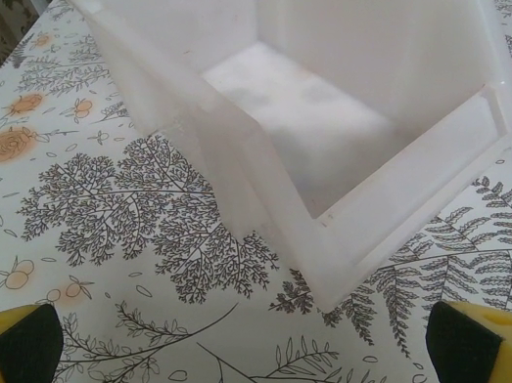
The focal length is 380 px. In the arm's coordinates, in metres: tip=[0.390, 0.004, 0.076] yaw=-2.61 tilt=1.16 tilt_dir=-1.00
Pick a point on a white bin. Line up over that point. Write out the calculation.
White bin: pixel (334, 83)
Where the gripper would land: (261, 380)
Gap right in the picture ≈ 0.053 m
Gap up in the picture ≈ 0.161 m
Picture right, in the arm's axes = (cos(yaw), sin(yaw)) = (cos(-2.61), sin(-2.61)) = (-0.862, -0.507)
Picture up, in the arm's axes = (-sin(yaw), cos(yaw)) = (0.507, -0.862)
Move = gap right × picture right + gap up × picture up = 0.053 × (-0.862, -0.507) + 0.161 × (0.507, -0.862) = (0.036, -0.166) m
Goal = tip + move = (0.390, 0.004) + (0.036, -0.166) = (0.426, -0.162) m
Distance to move = √(0.036² + (-0.166)²) = 0.170 m
Lined up before the move (within 0.02 m)? 0.170 ≥ 0.02, so no
